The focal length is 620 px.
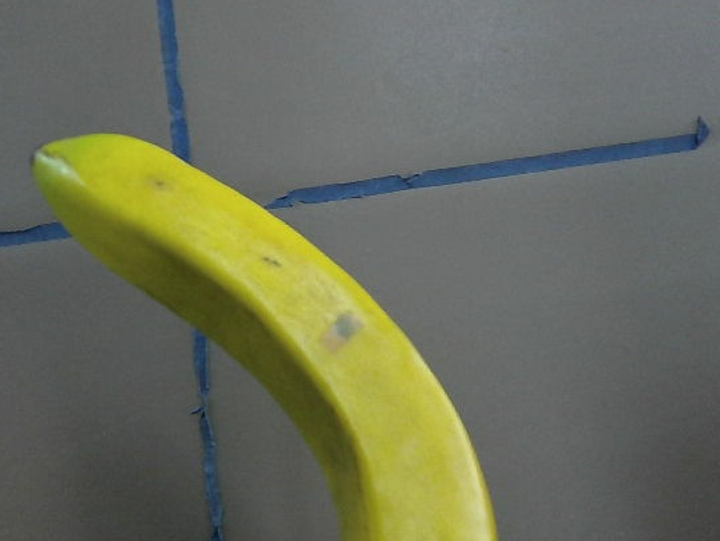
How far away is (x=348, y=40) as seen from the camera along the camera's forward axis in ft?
1.24

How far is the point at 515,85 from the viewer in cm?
37.3

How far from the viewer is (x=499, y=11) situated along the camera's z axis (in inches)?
15.06

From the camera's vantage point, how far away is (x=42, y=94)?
1.214 ft

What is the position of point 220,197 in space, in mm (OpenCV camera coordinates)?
(-35, -18, 156)

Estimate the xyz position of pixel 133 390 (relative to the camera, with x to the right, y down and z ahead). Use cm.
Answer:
(-12.3, 6.5, 33.7)

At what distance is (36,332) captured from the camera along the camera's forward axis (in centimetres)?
34.3

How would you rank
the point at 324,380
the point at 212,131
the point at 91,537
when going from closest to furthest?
the point at 324,380, the point at 91,537, the point at 212,131

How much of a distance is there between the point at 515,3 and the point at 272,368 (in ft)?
1.07

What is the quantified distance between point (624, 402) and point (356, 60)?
9.85 inches

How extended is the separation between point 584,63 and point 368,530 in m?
0.34

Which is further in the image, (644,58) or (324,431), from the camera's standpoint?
(644,58)

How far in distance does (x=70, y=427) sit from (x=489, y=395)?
0.743 feet

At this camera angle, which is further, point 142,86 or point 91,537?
point 142,86

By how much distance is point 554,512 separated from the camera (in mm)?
327

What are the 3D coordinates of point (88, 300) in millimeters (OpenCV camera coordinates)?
(-152, 17, 346)

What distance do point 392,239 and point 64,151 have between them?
219 millimetres

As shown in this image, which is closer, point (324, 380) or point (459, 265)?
point (324, 380)

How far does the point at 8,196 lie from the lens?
0.36m

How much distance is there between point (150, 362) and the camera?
0.34 meters

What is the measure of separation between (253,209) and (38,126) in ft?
0.90

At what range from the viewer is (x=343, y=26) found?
380 millimetres

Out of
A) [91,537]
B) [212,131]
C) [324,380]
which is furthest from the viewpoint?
[212,131]
